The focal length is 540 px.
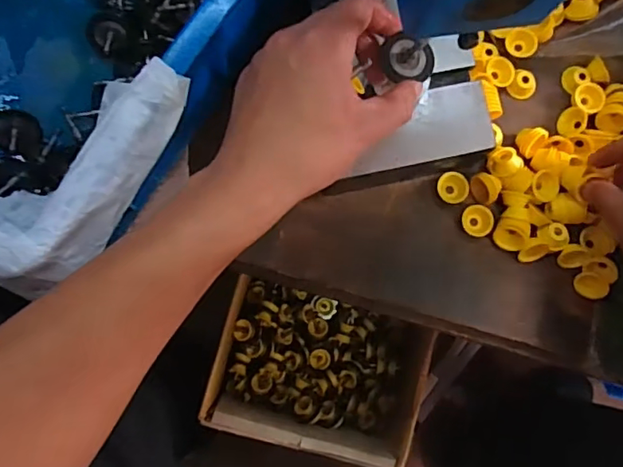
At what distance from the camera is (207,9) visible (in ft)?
0.979

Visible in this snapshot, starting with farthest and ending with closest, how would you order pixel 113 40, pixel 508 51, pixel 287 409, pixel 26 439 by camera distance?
pixel 287 409 → pixel 508 51 → pixel 113 40 → pixel 26 439

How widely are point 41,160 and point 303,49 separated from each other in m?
0.212

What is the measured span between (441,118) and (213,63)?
0.168 meters

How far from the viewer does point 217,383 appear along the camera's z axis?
60.5 cm

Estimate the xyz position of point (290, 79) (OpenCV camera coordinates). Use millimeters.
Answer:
(-11, -77, 270)

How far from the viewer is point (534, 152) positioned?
41.7 centimetres

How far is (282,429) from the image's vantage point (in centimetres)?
59.7

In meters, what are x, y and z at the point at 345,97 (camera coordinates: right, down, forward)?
(0.018, -0.071, 0.282)

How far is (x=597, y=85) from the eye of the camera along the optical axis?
1.409 ft

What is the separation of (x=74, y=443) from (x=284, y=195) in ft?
0.526

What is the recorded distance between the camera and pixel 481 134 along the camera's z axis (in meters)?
0.383

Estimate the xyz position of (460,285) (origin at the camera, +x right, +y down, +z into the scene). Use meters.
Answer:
(0.116, 0.041, 0.418)

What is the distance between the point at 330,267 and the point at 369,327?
295mm

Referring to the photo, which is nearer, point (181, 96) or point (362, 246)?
point (181, 96)

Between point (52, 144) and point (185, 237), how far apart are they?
17.6cm

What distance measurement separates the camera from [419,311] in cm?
41.8

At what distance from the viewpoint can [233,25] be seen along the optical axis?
0.385 m

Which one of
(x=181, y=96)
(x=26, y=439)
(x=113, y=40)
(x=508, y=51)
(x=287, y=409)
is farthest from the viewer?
(x=287, y=409)

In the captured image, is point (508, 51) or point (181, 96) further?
point (508, 51)

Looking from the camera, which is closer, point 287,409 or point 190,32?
point 190,32

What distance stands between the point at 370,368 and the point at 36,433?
48.6 centimetres

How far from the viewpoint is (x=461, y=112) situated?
1.258ft
